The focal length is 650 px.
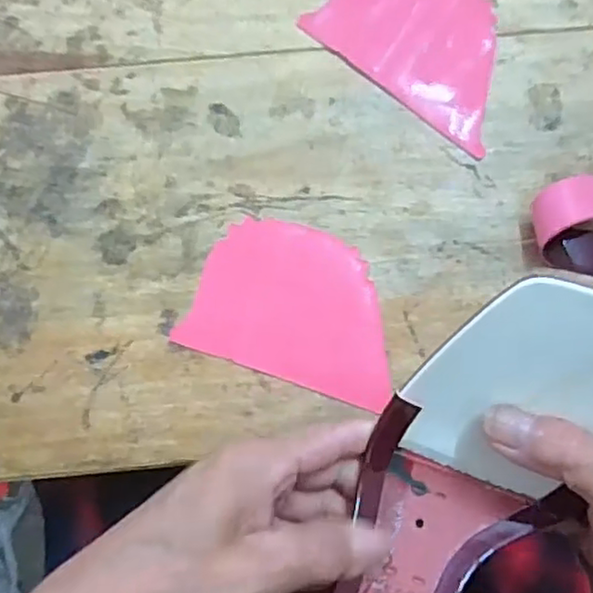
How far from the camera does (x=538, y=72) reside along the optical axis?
40.7 cm

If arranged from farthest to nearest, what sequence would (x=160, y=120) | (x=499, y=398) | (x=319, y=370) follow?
(x=160, y=120) > (x=319, y=370) > (x=499, y=398)

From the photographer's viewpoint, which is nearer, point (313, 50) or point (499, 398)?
point (499, 398)

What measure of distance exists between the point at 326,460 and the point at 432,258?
16.7cm

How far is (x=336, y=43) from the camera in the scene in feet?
1.353

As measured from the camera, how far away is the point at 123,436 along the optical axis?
361 millimetres

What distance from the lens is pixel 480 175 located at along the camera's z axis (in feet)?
1.287

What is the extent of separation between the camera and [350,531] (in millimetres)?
246

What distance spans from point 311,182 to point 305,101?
0.168 feet

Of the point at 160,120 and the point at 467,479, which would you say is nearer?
the point at 467,479

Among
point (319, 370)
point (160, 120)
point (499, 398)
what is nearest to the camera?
point (499, 398)

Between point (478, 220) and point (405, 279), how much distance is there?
0.056m

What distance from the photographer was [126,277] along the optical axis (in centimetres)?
38.2

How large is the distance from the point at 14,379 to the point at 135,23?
22.7cm

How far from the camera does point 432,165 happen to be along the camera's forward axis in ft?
1.293

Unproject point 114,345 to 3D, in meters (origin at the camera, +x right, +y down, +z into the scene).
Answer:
(-0.103, 0.029, 0.373)

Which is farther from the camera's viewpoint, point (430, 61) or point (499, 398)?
point (430, 61)

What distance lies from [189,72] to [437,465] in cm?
28.0

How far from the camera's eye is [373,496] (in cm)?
26.4

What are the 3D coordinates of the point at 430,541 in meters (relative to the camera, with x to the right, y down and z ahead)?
(0.056, 0.102, 0.260)

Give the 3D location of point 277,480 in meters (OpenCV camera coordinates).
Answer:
(-0.007, 0.068, 0.236)

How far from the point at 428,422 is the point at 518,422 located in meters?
0.036

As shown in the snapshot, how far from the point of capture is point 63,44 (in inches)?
16.44
